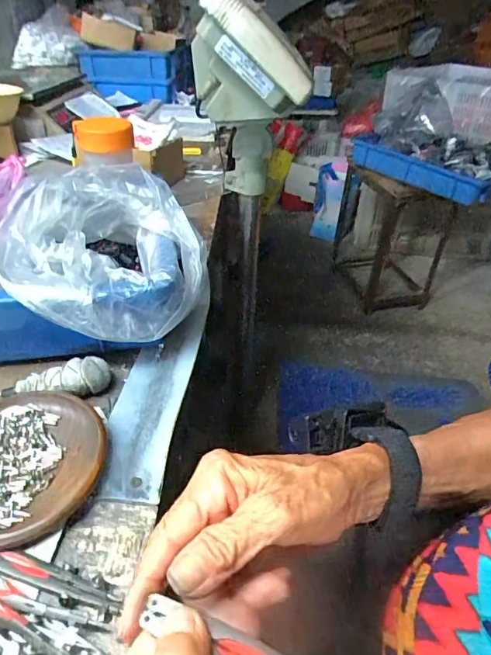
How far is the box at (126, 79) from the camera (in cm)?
132.0
